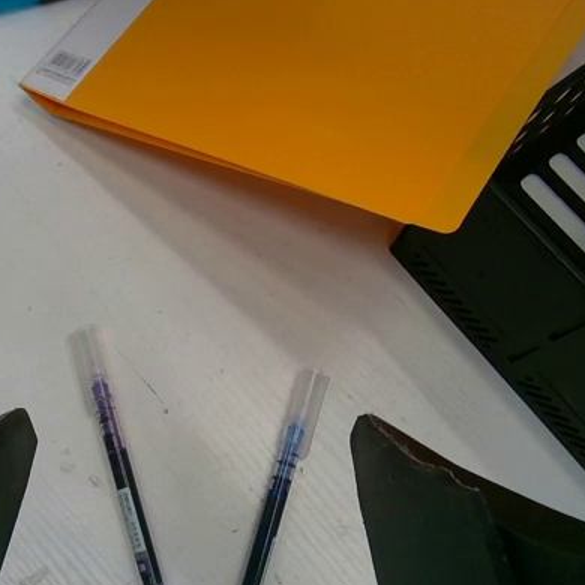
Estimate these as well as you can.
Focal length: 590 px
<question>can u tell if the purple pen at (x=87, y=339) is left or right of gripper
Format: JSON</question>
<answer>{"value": "left"}</answer>
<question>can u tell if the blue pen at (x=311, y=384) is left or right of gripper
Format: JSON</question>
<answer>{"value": "right"}</answer>
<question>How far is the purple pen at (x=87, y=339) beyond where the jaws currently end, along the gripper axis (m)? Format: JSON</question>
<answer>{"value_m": 0.118}</answer>
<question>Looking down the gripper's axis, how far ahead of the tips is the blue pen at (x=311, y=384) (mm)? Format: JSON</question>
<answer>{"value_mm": 99}</answer>
